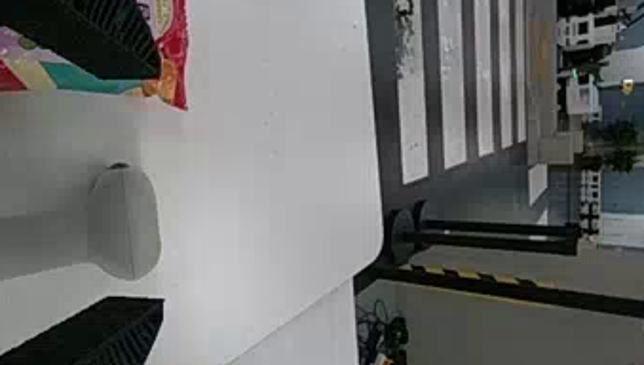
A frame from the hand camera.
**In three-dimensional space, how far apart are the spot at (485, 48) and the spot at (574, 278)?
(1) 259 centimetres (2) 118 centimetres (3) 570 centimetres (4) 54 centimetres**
(1) 259 centimetres

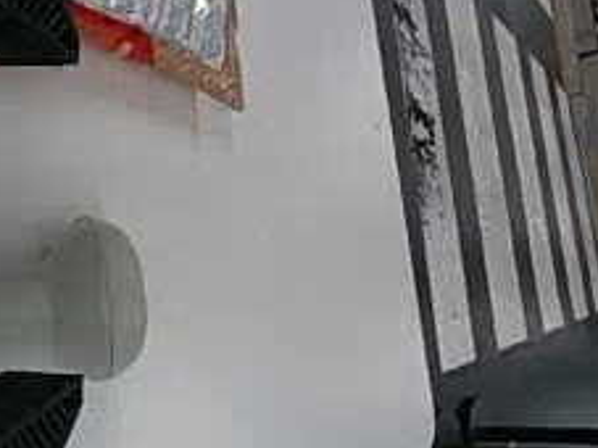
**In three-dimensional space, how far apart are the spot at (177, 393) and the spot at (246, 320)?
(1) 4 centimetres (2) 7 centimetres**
(2) 7 centimetres

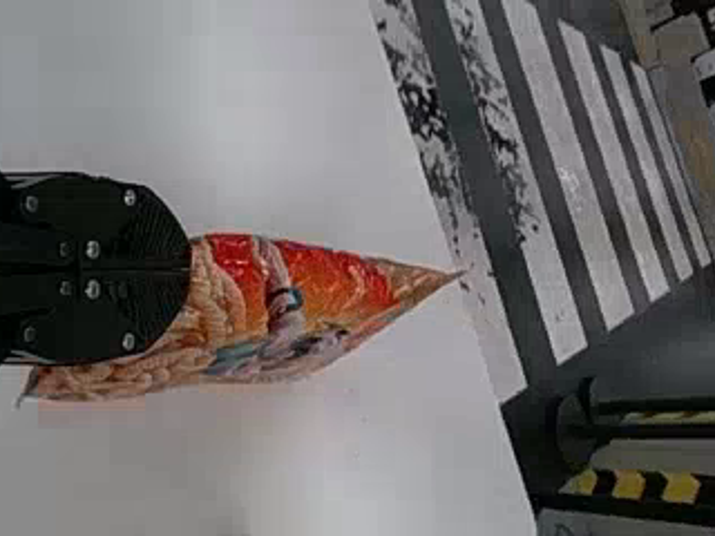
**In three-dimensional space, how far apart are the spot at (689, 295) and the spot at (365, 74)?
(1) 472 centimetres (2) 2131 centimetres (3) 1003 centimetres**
(1) 472 centimetres

